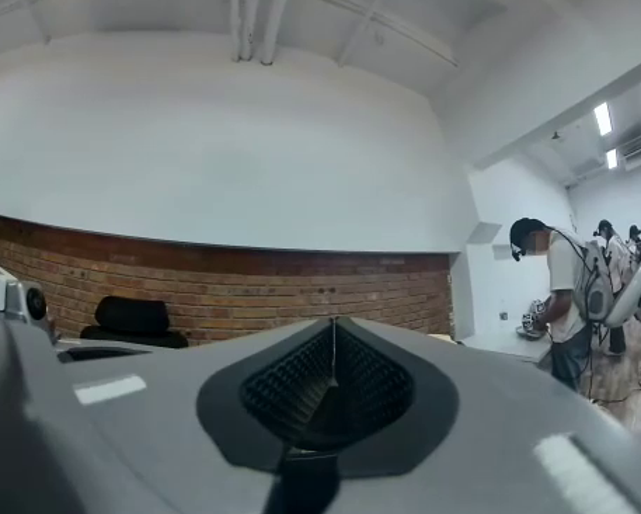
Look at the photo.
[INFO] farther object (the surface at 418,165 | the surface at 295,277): The surface at 418,165.
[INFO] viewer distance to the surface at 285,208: 1.12 meters.
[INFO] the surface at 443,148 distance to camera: 1.60 meters.
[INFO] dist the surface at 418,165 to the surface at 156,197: 1.78 meters.
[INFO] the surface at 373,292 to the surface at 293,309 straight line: 0.53 meters.
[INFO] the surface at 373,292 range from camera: 1.39 meters.
